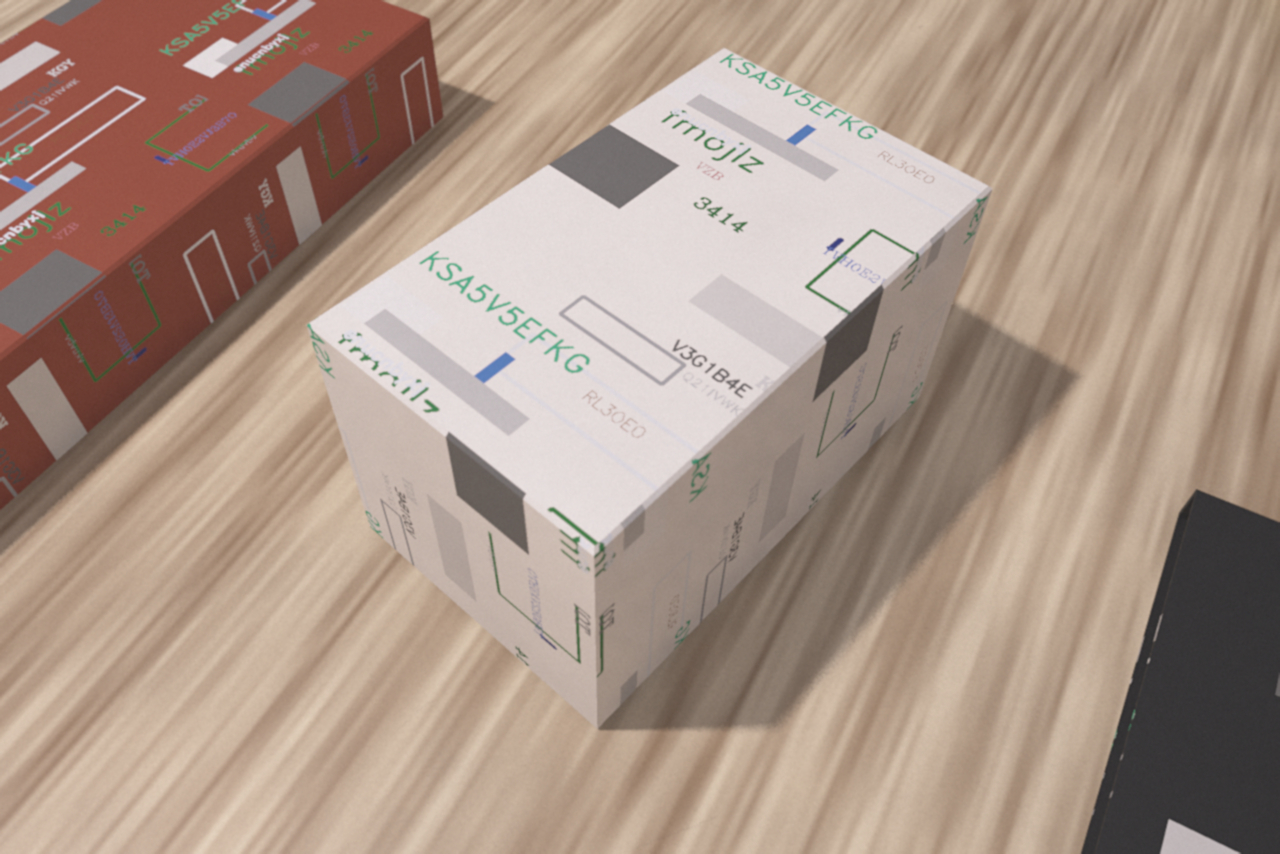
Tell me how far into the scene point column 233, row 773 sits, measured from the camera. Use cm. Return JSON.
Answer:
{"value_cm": 21.3}
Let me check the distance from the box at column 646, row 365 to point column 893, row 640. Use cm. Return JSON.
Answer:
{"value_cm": 8.8}
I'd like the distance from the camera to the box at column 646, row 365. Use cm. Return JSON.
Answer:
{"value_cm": 19.0}
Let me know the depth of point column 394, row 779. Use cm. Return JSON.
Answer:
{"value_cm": 21.3}
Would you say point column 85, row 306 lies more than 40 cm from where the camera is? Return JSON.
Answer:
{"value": false}
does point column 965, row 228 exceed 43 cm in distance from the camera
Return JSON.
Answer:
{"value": false}
